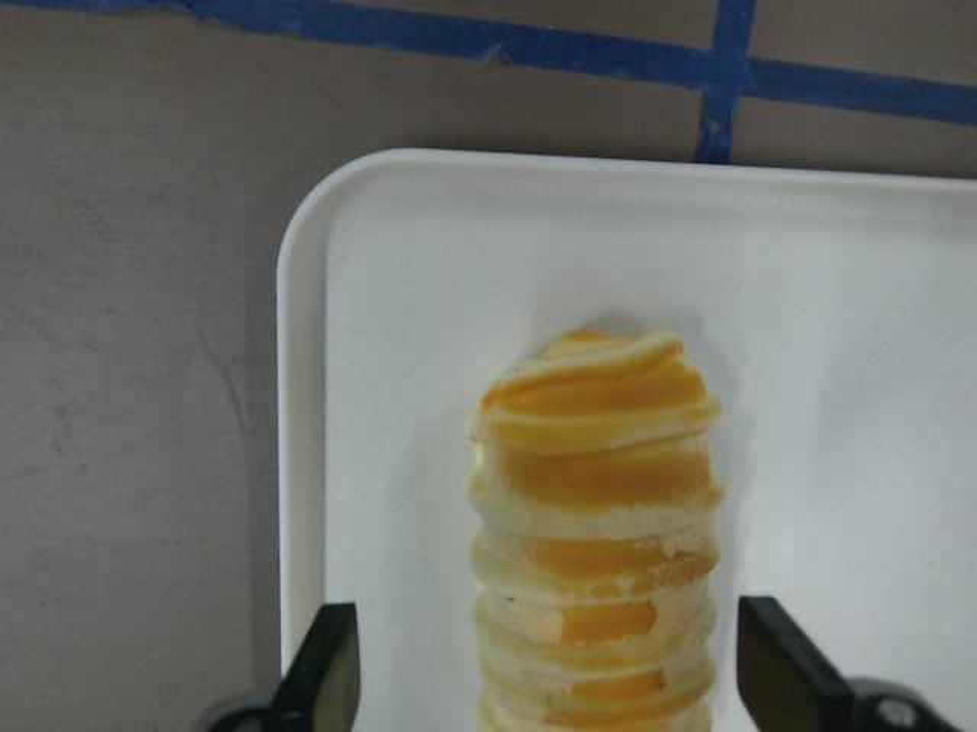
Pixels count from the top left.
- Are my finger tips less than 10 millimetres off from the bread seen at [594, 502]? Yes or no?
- no
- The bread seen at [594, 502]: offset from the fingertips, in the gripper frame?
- 12 millimetres to the right / 25 millimetres up / 9 millimetres forward
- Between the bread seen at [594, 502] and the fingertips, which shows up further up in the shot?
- the bread seen at [594, 502]
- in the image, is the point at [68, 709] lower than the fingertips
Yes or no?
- yes
